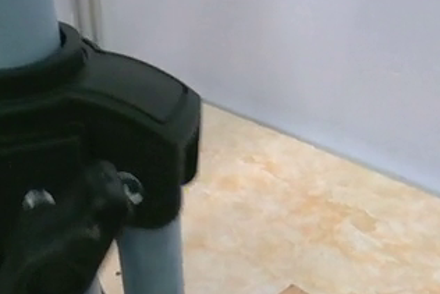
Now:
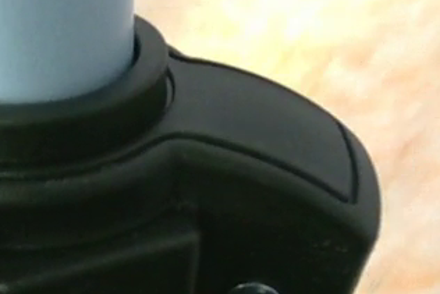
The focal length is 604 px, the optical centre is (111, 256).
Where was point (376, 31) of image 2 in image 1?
[385, 210]
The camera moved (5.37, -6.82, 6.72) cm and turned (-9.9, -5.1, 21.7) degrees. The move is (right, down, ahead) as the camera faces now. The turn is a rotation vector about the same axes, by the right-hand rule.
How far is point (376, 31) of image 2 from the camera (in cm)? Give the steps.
Match in image 1: (385, 210)
Lens distortion: small
Corrected for the turn = (385, 210) rotated by (9.9, 5.1, -21.7) degrees = (405, -19)
Disparity in y = -19 − 31 = -50 px
Pixels from centre = -19 − 256 = -275 px
Depth = (focal length × move down − pixels from centre × move ahead) / disparity = (604 × (-6.82) − (-275) × 6.72) / (-50) = (-4119.28 − (-1848)) / (-50) = -2271.28 / (-50) = 45.4 cm
